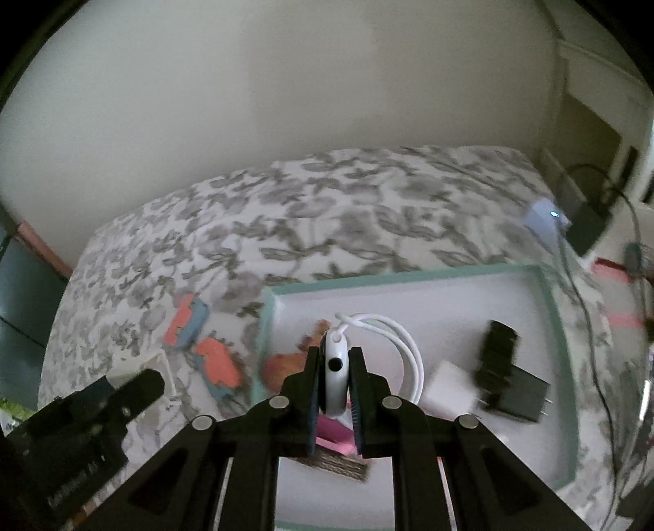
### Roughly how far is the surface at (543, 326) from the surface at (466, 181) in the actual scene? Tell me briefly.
roughly 23.7 centimeters

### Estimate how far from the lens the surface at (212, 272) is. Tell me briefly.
About 32.3 centimeters.

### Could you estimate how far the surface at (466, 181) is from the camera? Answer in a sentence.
It's roughly 31.7 centimeters from the lens.

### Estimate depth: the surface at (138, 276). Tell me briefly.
37.3 centimeters or so.

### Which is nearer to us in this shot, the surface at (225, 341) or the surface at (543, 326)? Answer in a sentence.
The surface at (543, 326) is the nearer one.

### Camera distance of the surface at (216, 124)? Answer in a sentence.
The surface at (216, 124) sits about 40.0 centimeters away.

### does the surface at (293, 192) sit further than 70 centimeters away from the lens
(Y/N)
N

